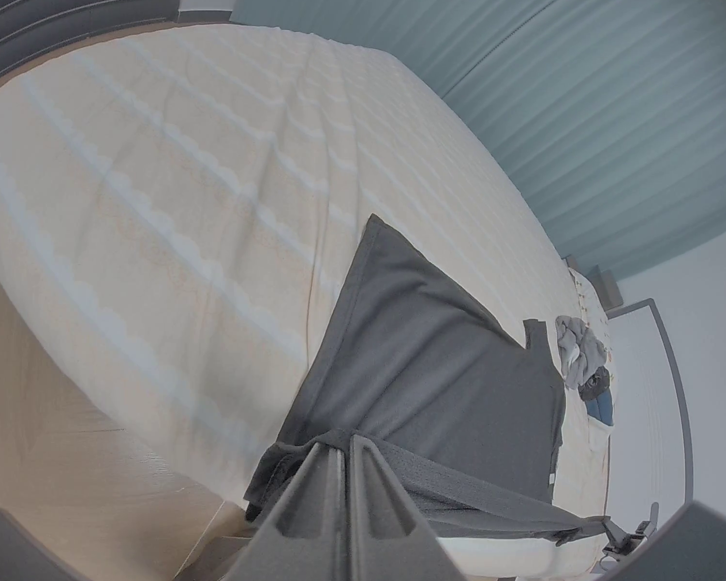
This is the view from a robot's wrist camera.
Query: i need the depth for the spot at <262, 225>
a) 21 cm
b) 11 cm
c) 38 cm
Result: a
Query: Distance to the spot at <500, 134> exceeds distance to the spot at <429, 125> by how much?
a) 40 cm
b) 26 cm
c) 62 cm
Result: c
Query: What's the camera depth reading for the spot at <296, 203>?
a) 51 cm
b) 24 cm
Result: b
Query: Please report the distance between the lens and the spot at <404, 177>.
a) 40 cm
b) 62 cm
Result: a
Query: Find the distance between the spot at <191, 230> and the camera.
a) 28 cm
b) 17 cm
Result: b
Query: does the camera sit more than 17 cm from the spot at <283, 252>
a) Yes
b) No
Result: a
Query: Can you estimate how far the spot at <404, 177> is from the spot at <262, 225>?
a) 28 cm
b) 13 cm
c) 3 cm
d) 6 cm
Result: a
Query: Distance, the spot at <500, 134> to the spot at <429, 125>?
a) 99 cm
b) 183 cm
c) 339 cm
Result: a
